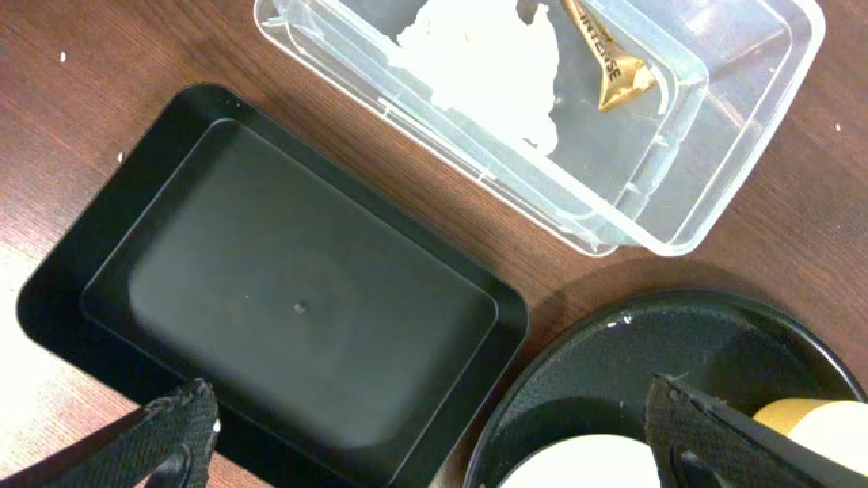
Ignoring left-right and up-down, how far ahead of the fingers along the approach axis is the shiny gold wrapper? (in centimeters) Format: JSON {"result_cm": 27.6}
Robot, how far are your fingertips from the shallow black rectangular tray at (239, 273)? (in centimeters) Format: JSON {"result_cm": 25.1}
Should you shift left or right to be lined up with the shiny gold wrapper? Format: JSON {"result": "right"}
